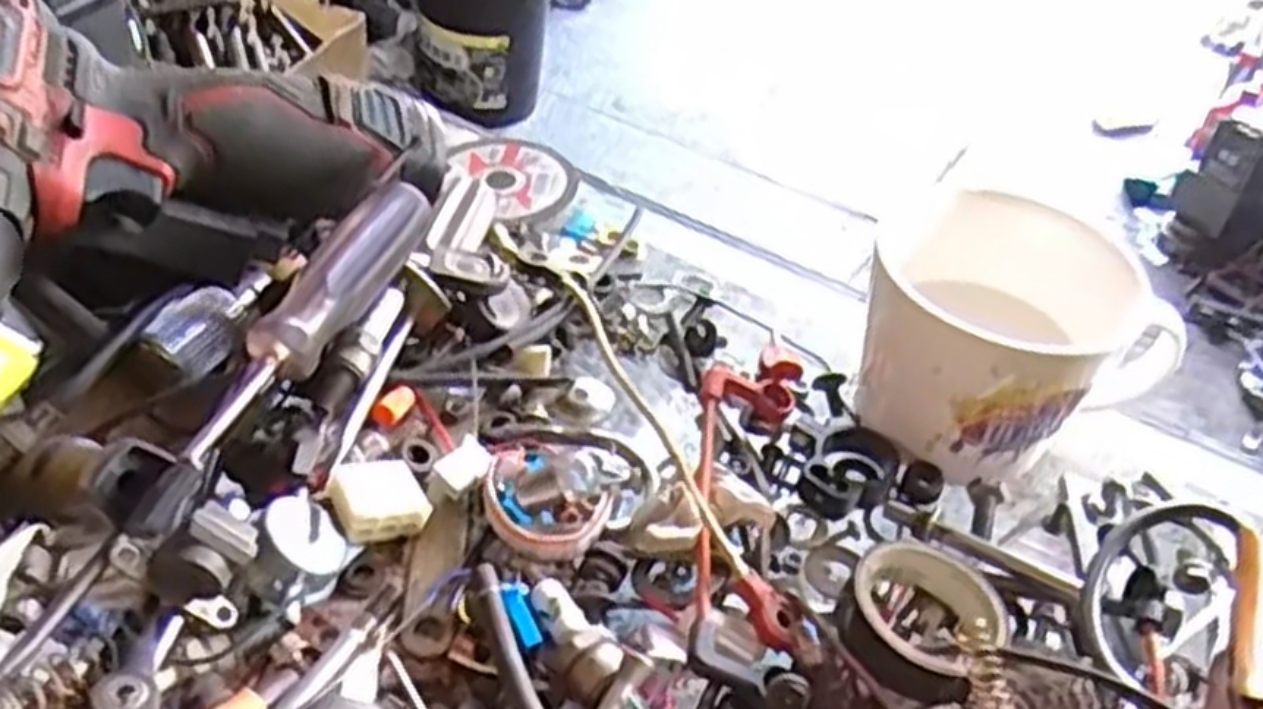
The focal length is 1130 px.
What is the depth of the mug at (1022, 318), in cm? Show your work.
Edges: (863, 337), (1187, 335)
Physical span across the line of sight: about 12.7 cm
Span in the image = sqrt((1187 - 863)^2 + (337 - 335)^2) = 324 px
Distance from the camera = focal length * physical span / span in the image = 1130 * 12.7 / 324 = 44.3 cm
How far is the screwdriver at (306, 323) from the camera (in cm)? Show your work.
Edges: (420, 189), (186, 460)
Physical span across the line of sight: about 12.8 cm
Span in the image = sqrt((420 - 186)^2 + (460 - 189)^2) = 358 px
Distance from the camera = focal length * physical span / span in the image = 1130 * 12.8 / 358 = 40.4 cm
